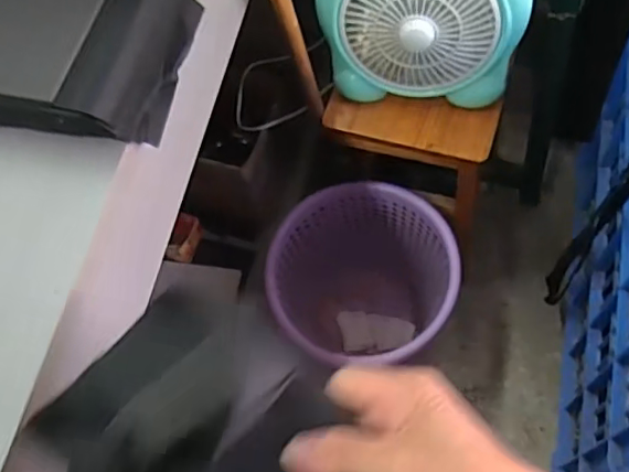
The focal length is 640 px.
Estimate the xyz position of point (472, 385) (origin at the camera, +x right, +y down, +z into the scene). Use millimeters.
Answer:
(269, 254, 1086)

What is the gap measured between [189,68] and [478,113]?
16.44 inches

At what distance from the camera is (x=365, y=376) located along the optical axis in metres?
0.354

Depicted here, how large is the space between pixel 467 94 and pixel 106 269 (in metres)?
0.519

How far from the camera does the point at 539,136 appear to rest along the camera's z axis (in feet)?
3.560

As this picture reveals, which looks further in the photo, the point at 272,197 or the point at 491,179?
the point at 491,179

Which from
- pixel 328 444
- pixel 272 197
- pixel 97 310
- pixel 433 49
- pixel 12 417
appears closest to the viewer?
pixel 328 444

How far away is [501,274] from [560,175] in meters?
0.220

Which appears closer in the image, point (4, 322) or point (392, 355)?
point (4, 322)

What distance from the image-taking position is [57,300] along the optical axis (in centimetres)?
45.2

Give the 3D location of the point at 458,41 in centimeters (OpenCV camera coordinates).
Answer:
(16.7, -22.6, 74.2)

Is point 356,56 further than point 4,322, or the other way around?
point 356,56

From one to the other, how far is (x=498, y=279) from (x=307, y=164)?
42.5 centimetres

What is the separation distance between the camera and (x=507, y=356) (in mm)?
1107

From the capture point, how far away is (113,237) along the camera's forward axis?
1.633ft

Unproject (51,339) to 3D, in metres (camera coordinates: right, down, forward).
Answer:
(-0.182, 0.071, 0.442)

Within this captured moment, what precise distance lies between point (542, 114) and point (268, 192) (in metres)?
0.480

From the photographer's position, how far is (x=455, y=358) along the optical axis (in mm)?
1128

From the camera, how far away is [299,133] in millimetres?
1012

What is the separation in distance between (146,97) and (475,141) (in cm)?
44.7

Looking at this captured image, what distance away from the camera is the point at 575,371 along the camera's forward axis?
0.940 metres

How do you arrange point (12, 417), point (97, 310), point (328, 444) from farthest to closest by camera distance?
point (97, 310)
point (12, 417)
point (328, 444)

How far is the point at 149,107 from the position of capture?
20.29 inches
